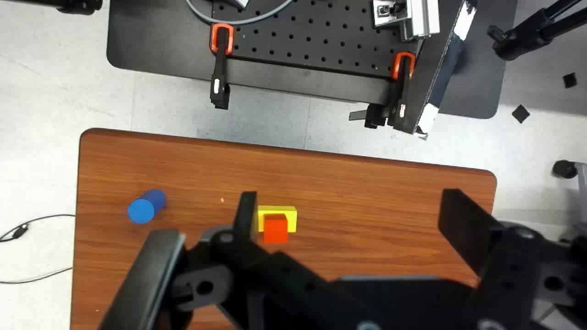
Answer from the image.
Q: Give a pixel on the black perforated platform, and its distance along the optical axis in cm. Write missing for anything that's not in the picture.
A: (309, 44), 49 centimeters
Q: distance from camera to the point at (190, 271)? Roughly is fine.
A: Approximately 11 centimeters.
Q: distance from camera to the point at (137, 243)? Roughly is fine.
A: Approximately 47 centimeters.
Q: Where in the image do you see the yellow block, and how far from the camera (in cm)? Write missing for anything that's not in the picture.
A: (290, 219), 45 centimeters
